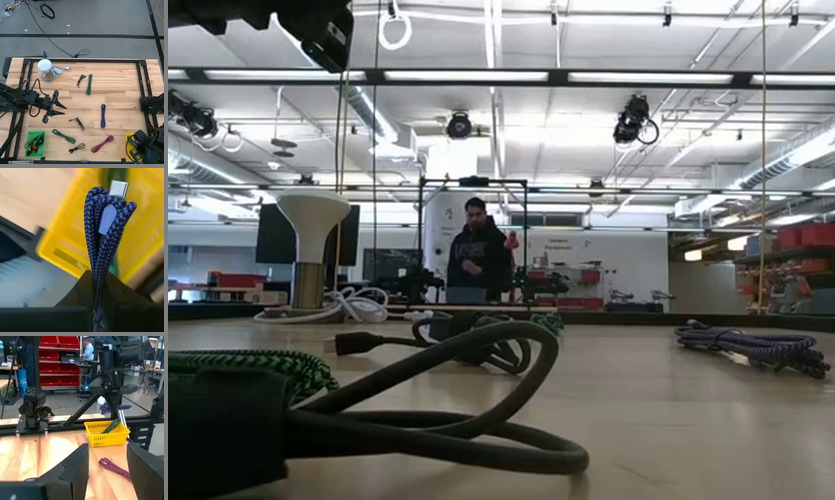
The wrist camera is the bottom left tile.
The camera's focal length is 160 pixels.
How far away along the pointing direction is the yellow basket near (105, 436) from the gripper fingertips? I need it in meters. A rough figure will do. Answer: 0.41
